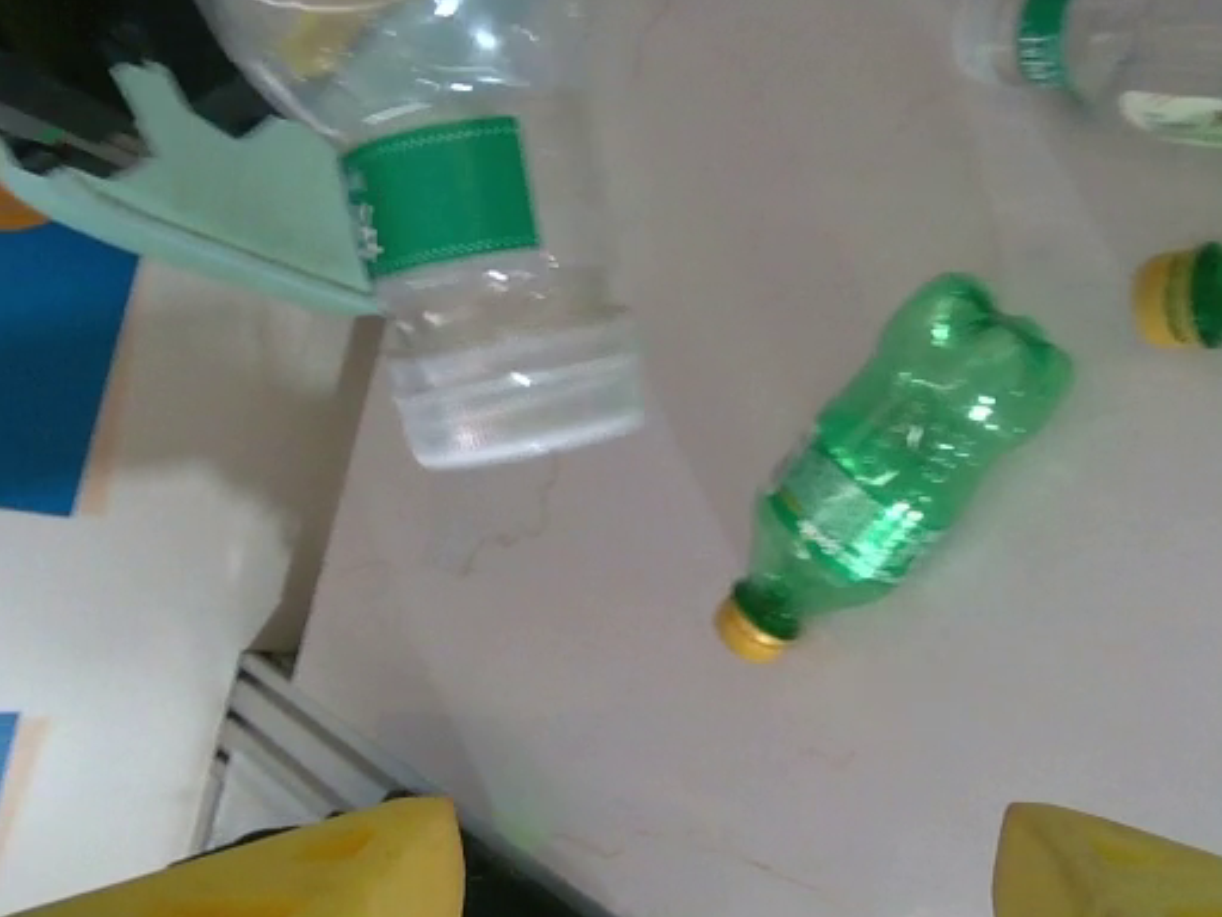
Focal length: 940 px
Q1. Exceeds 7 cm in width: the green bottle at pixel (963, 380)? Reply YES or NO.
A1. NO

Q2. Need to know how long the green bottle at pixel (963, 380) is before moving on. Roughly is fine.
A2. 16 cm

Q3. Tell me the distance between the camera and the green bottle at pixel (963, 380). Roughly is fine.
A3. 30 cm

